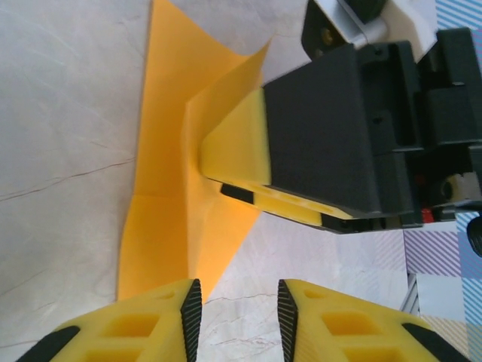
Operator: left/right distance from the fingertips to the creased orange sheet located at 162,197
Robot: 3.6 centimeters left
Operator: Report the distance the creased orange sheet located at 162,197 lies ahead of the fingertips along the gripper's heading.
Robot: 5.4 centimeters
